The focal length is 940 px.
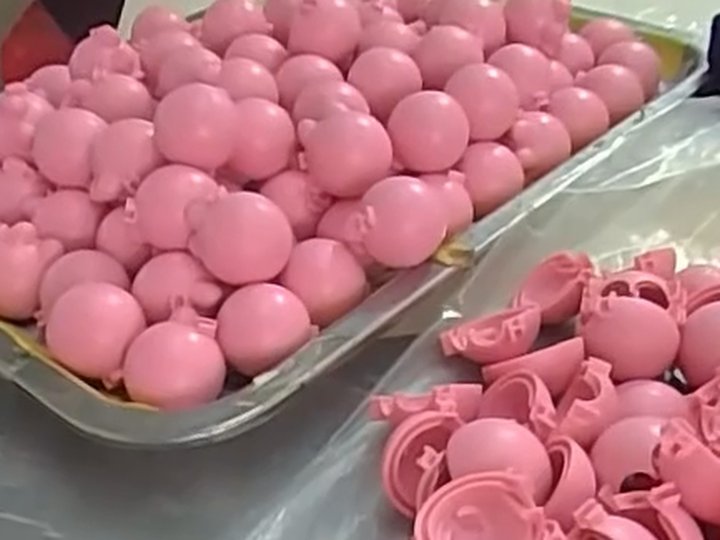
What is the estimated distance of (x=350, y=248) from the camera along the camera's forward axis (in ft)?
1.025

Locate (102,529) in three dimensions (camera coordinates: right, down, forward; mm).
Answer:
(-72, 72, 258)

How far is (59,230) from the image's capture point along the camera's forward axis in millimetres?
335

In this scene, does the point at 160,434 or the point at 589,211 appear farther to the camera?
the point at 589,211

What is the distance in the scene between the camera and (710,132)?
0.364 m

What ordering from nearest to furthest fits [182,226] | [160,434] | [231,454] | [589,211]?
[160,434], [231,454], [182,226], [589,211]

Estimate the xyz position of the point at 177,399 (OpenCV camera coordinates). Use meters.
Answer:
(-0.053, 0.037, 0.268)

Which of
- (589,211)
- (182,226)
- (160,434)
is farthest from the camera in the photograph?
(589,211)

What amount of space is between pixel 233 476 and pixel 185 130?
0.392 ft

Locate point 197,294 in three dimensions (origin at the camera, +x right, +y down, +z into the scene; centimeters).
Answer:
(-5.2, 0.8, 29.8)

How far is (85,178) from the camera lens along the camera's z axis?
34.4cm

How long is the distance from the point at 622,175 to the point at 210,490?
7.26 inches

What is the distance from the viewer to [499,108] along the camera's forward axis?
1.196 ft

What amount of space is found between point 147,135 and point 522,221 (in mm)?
135

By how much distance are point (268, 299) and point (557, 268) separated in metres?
0.103

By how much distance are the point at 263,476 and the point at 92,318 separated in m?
0.073

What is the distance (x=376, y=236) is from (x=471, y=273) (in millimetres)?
35

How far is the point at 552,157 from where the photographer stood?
36.6 cm

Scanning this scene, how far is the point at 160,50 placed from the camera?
0.407 metres

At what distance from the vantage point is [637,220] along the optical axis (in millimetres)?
347

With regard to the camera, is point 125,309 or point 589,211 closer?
point 125,309

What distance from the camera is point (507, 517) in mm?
222

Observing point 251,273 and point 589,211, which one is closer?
point 251,273
